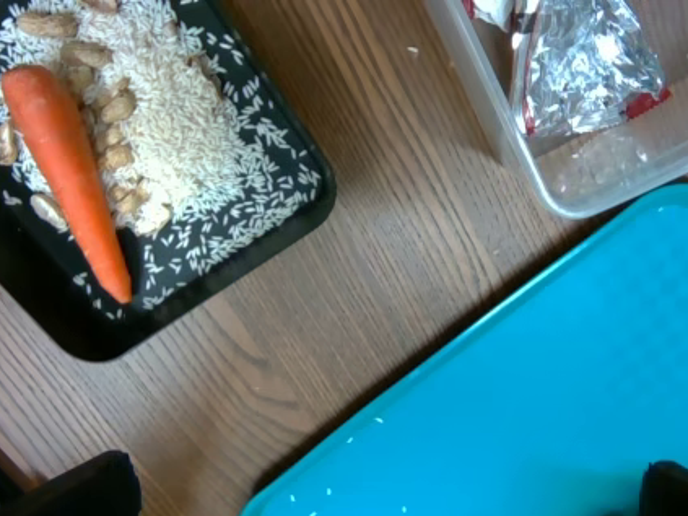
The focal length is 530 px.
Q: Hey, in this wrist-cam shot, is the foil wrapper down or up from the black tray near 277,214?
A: up
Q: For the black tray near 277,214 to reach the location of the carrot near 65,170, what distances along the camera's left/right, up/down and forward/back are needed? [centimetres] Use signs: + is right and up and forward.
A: [-10.2, 1.6, -4.6]
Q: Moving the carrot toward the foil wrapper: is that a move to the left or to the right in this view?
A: right
